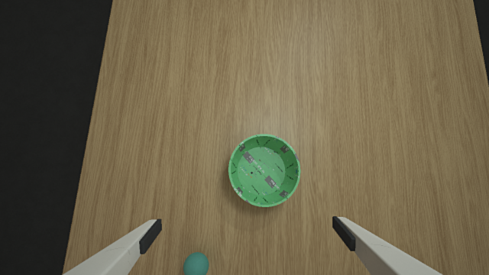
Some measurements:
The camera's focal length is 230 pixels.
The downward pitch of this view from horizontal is 78 degrees.
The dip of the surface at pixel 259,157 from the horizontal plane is 0 degrees.
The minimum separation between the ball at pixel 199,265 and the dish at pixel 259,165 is 98mm.
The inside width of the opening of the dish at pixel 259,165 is 101mm.
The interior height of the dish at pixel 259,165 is 38mm.
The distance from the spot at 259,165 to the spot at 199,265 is 167mm.
